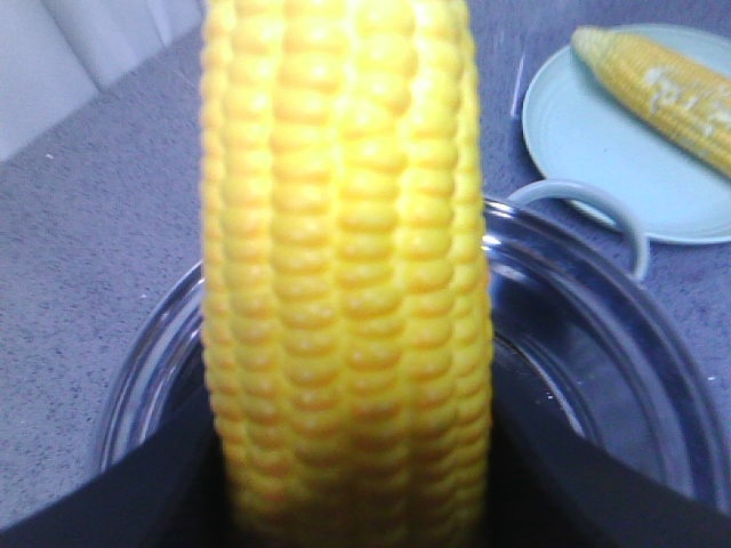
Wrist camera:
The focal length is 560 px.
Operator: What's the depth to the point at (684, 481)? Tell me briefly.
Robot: The camera is separated from the point at (684, 481) by 20.3 cm.
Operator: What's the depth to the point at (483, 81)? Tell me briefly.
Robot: The camera is separated from the point at (483, 81) by 47.6 cm.
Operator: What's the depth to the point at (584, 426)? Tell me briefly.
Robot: The camera is separated from the point at (584, 426) by 24.8 cm.
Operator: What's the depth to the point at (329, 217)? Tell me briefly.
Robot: The camera is separated from the point at (329, 217) by 7.5 cm.
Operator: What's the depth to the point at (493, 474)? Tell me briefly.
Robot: The camera is separated from the point at (493, 474) by 9.0 cm.
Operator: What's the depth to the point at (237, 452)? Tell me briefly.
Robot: The camera is separated from the point at (237, 452) by 8.6 cm.
